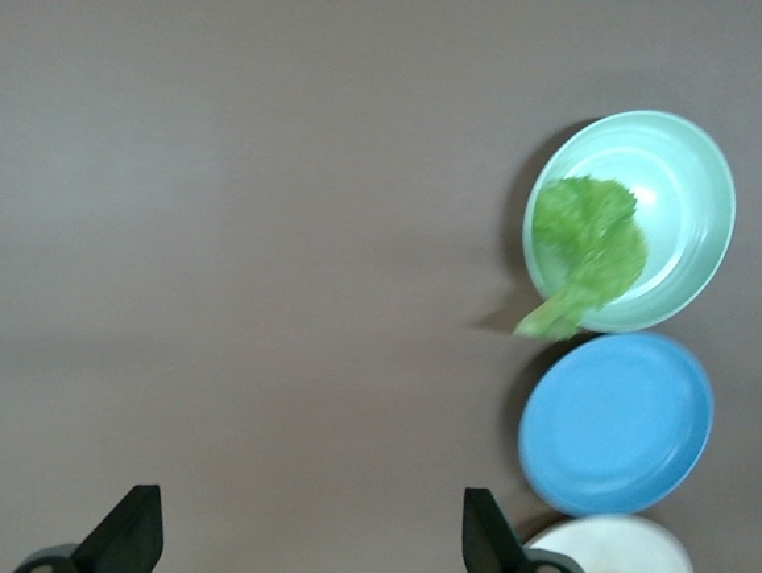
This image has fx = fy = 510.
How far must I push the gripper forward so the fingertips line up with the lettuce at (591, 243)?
12.7 in
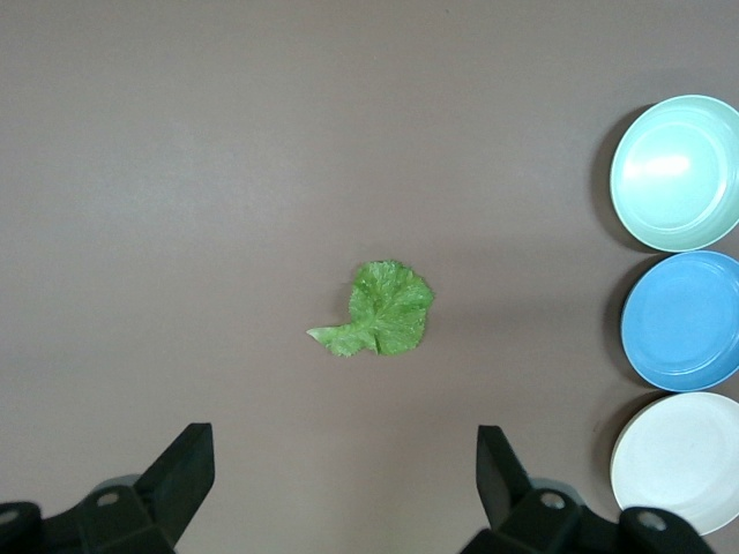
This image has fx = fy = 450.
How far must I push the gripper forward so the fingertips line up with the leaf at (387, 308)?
17.0 in
